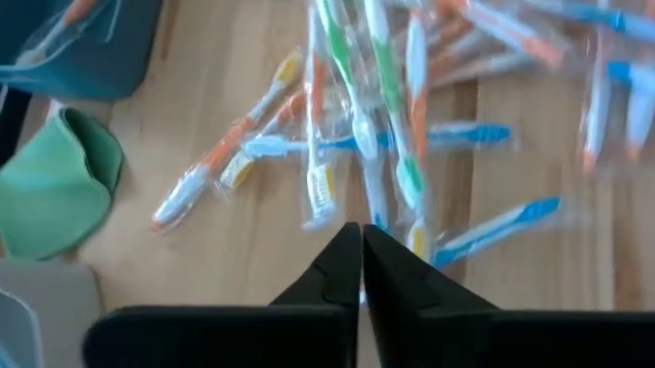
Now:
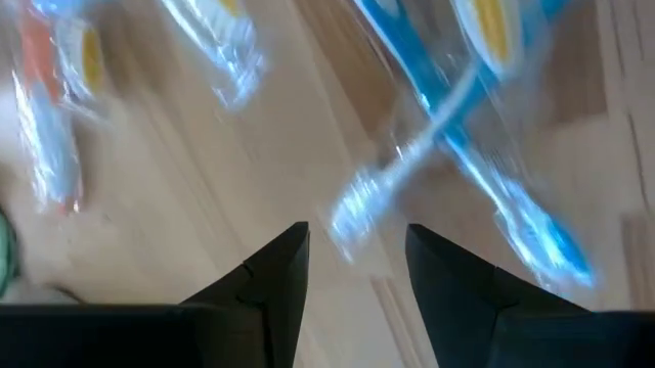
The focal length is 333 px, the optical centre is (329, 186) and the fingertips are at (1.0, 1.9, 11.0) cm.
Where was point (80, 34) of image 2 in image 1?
[246, 162]
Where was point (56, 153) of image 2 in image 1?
[184, 197]
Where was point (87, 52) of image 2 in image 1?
[243, 170]
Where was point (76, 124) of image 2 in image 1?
[208, 189]
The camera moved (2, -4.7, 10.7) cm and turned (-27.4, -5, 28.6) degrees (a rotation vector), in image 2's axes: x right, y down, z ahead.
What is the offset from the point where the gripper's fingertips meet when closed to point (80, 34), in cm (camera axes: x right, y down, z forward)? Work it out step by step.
Same point in image 1: (246, 162)
Lens distortion: small
Corrected for the turn = (246, 162) rotated by (27.4, 5, -28.6) degrees = (223, 36)
Parallax in x = 223 - 80 = 143 px
Pixels from centre = 223 - 329 = -106 px
Depth = (focal length * move right - pixels from centre * move ahead) / parallax = (333 * 2 - (-106) * 10.7) / 143 = (666 - (-1134.2)) / 143 = 1800.2 / 143 = 12.6 cm
Right of the camera: about -9.6 cm
Down from the camera: about -5.9 cm
Offset = (right, down, depth) - fingertips = (-9.6, -5.9, 12.6) - (1.0, 1.9, 11.0) = (-10.6, -7.8, 1.6) cm
Between the fingers? no
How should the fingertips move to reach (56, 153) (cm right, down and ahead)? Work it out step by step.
Same point in image 1: (184, 197)
Lens distortion: small
Corrected for the turn = (184, 197) rotated by (27.4, 5, -28.6) degrees = (194, 103)
Parallax in x = 194 - 56 = 138 px
Pixels from centre = 194 - 329 = -135 px
Depth = (focal length * move right - pixels from centre * move ahead) / parallax = (333 * 2 - (-135) * 10.7) / 138 = (666 - (-1444.5)) / 138 = 2110.5 / 138 = 15.3 cm
Right of the camera: about -12.7 cm
Down from the camera: about -1.5 cm
Offset = (right, down, depth) - fingertips = (-12.7, -1.5, 15.3) - (1.0, 1.9, 11.0) = (-13.7, -3.4, 4.3) cm
Between the fingers? no
